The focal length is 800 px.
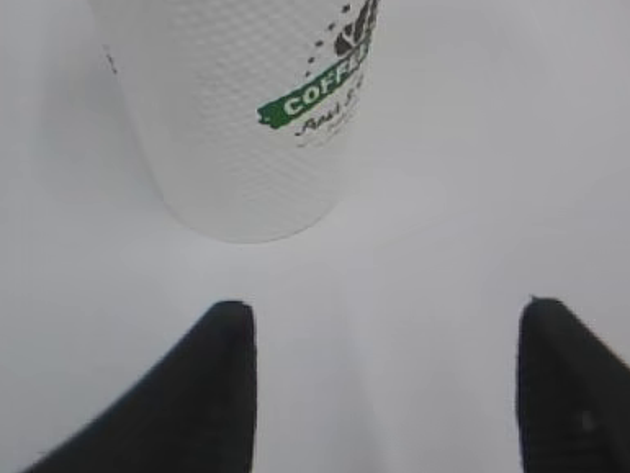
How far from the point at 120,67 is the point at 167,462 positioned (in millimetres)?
131

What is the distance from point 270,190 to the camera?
0.217 m

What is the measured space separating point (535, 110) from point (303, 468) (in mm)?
148

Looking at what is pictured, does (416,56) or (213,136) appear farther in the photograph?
(416,56)

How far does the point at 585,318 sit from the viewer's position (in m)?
0.221

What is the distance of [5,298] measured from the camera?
0.736 ft

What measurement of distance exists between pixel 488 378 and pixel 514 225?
54mm

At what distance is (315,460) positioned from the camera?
0.197 metres

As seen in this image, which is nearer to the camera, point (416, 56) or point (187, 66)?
point (187, 66)

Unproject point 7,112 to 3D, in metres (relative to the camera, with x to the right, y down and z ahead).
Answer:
(-0.100, -0.041, 0.269)

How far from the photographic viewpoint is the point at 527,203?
0.248 m

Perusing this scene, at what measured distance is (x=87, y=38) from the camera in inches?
11.58

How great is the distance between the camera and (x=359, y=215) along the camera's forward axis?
244mm

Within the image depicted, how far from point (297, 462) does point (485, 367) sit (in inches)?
2.12

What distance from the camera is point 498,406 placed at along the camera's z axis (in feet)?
0.672

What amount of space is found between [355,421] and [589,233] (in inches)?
3.70

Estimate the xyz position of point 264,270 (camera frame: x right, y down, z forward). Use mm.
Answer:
(-14, 10, 231)

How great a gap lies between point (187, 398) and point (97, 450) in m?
0.012

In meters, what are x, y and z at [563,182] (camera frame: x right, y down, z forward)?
(0.080, -0.017, 0.253)

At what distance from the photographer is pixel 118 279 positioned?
0.229m
